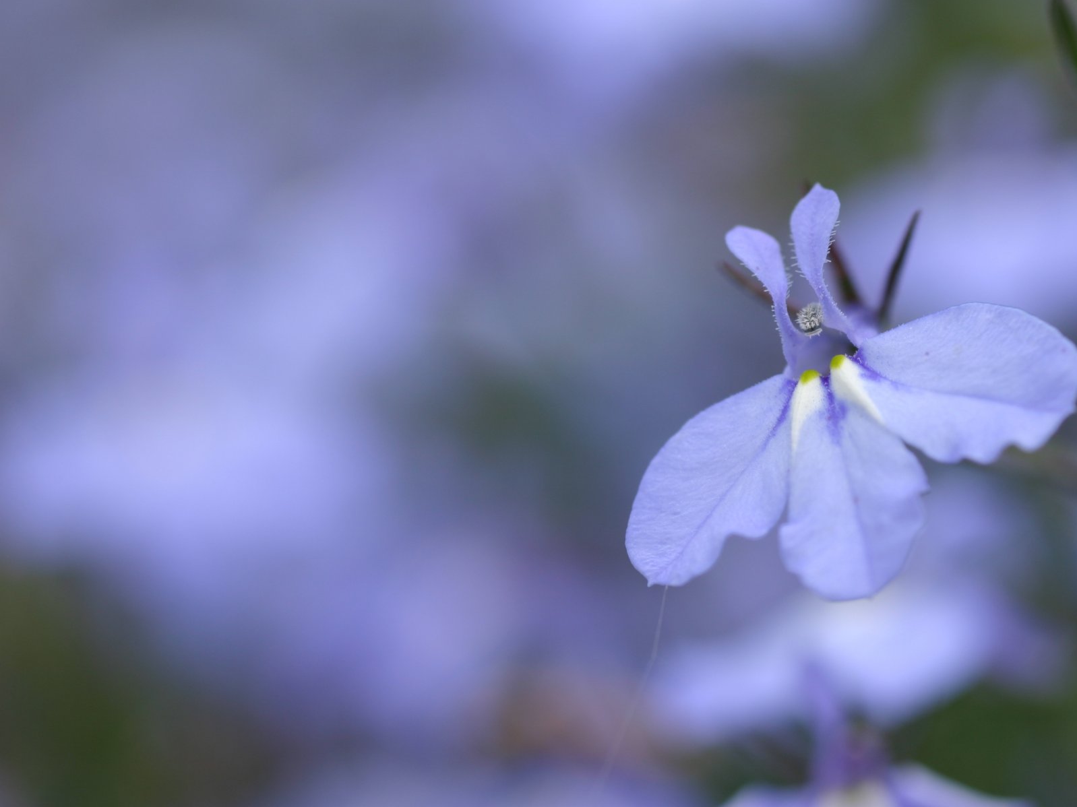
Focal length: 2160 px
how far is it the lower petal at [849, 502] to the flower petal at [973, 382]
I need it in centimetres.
0.6 cm
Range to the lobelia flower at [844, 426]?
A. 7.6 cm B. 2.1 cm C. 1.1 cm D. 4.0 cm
A. 7.6 cm
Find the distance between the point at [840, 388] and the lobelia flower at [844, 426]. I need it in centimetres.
0.2 cm
